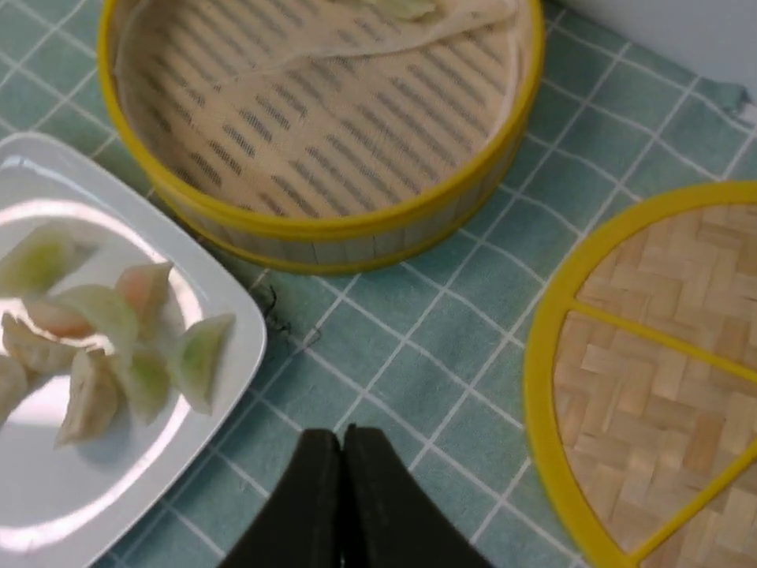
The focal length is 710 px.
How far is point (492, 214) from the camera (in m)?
0.441
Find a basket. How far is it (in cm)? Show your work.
Location: (334, 229)
Edge pixels: (121, 137), (521, 137)
Span in the image = 521 - 121 = 400 px
Actual span ~ 22.0 cm
Depth = focal length * actual span / span in the image = 710 * 22.0 / 400 = 39.0 cm
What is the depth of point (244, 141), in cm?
44.2
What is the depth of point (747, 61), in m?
0.430
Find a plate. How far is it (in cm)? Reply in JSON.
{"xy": [34, 488], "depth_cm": 40.6}
